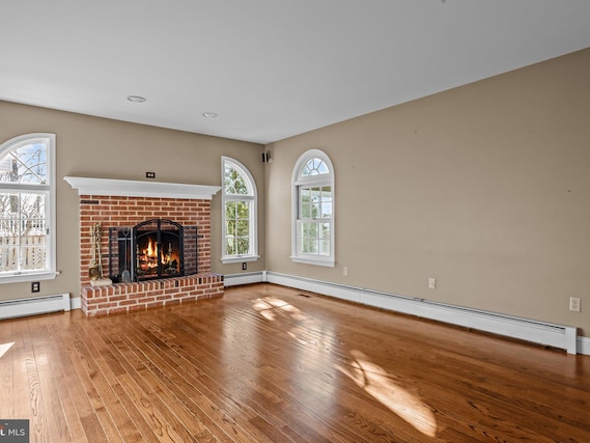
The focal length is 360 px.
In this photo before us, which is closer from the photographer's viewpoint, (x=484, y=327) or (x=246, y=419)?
(x=246, y=419)

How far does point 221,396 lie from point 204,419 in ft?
0.92

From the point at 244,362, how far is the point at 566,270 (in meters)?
3.00

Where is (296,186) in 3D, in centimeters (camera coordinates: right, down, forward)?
(2, -61, 627)

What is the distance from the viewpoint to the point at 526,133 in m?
3.57

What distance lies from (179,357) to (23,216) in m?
3.04

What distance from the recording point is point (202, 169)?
611cm

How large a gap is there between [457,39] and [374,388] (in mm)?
2820

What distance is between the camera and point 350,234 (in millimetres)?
5338

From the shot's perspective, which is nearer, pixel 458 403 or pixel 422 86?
pixel 458 403

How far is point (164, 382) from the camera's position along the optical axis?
2.66 metres

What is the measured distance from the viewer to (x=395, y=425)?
2.12 metres

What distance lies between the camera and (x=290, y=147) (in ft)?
20.9

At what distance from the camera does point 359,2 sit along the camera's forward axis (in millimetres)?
2488

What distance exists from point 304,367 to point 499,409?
1367 mm

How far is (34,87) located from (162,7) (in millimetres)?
2415

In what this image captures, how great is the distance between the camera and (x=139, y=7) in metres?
2.49

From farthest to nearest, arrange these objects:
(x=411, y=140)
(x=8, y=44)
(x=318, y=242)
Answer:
(x=318, y=242), (x=411, y=140), (x=8, y=44)

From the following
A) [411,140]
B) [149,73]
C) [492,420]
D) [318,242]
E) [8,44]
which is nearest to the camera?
[492,420]

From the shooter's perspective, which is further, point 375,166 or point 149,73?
point 375,166

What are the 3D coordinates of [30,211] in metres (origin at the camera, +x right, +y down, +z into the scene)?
(-3.37, -0.13, 4.57)

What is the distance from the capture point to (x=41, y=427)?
6.76 feet

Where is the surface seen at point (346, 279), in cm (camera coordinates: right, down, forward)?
(77, 86, 538)
